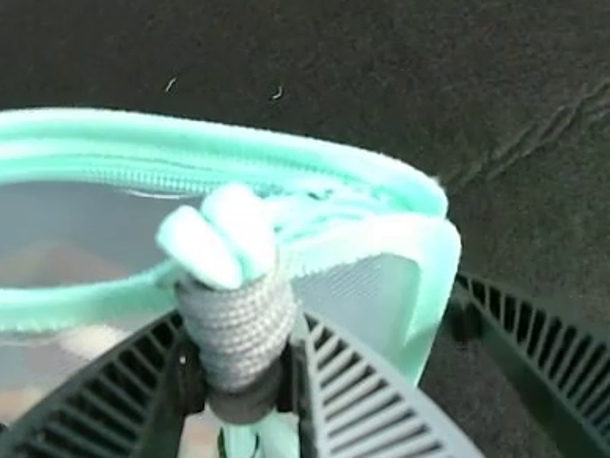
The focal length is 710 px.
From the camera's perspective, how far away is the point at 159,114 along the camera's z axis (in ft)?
1.138

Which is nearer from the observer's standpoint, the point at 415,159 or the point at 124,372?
the point at 124,372

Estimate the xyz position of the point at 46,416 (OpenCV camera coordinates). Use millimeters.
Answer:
(-36, 26, 97)

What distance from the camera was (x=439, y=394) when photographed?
32.7cm

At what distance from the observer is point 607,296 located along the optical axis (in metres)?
0.350

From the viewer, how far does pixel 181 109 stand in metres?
0.350

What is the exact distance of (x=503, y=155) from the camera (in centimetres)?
36.4

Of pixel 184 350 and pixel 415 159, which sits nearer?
pixel 184 350

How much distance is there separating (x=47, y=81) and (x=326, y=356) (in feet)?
0.928

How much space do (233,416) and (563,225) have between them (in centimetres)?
27.1

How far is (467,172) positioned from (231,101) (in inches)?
4.82

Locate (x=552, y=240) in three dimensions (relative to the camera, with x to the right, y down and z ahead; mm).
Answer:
(119, 5, 354)

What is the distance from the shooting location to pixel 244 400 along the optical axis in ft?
0.404

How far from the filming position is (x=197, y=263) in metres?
0.103

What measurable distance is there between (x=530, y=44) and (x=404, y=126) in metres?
0.086

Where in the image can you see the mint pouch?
(93, 136)

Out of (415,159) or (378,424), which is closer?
(378,424)

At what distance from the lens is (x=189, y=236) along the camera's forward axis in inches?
4.05
